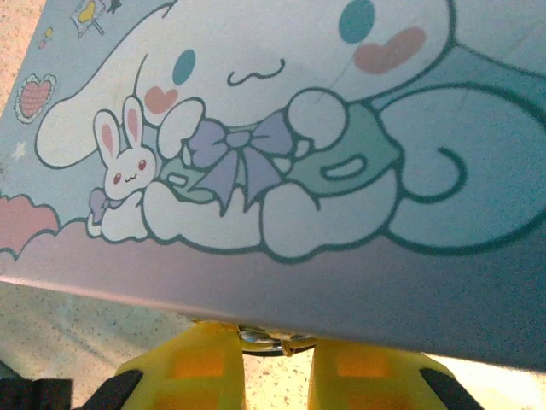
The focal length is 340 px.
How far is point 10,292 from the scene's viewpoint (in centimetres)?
33.8

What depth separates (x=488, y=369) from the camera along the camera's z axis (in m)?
0.141

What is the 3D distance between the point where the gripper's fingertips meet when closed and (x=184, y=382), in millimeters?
38

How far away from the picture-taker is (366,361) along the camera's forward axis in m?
0.065

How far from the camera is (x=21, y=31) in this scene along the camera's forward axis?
26.4 centimetres

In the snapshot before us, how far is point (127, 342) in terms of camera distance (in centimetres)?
25.7

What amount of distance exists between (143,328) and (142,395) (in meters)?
0.211

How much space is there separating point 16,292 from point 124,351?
161mm

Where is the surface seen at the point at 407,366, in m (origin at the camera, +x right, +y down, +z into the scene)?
(0.025, 0.030, 0.063)

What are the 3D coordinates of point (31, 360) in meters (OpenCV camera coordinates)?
(-0.247, 0.154, 0.337)

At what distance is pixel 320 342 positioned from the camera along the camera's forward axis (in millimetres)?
72

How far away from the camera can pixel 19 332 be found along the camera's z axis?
0.341m

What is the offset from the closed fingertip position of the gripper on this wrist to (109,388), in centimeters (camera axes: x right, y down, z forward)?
(-3.0, -0.3, -3.5)

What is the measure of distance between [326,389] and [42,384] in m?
0.204

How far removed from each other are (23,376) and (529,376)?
44.3cm

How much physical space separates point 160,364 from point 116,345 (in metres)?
0.238

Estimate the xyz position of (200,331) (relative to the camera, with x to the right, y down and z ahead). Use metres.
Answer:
(-0.017, 0.029, 0.078)

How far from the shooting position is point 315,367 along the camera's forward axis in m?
0.066

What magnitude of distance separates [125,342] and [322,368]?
242mm

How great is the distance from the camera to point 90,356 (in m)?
0.284
